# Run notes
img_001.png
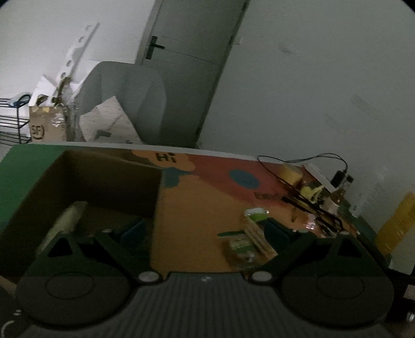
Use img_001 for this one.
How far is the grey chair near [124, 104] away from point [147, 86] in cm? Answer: around 15.1 centimetres
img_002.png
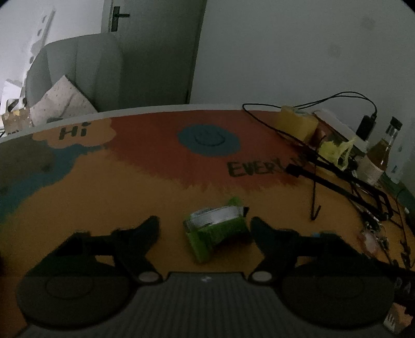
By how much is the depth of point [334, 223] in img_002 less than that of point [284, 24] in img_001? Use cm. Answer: 83.1 centimetres
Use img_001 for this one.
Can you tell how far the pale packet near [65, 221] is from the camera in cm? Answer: around 17.7 centimetres
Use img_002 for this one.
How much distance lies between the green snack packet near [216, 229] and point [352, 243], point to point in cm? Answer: around 17.8 centimetres
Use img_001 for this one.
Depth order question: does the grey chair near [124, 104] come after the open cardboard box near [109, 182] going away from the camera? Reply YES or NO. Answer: YES
